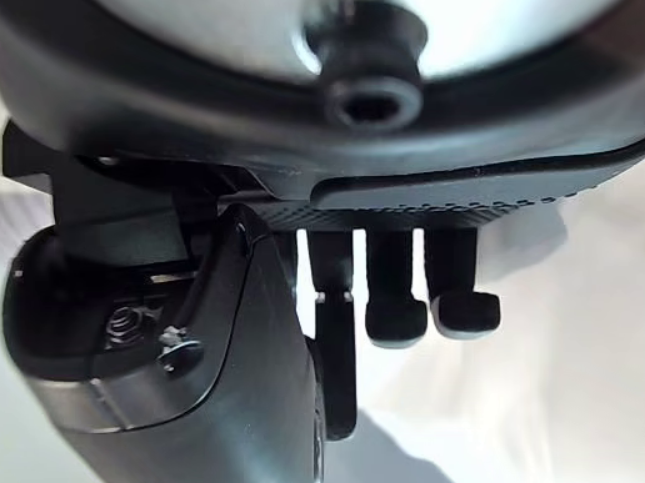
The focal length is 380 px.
The depth at the spot at (486, 297) is 13.5 cm.
The spot at (479, 191) appears at a camera distance of 7.7 cm.
Comparing how far the spot at (306, 421) and the spot at (239, 452) are from the camera, the farther is the spot at (306, 421).
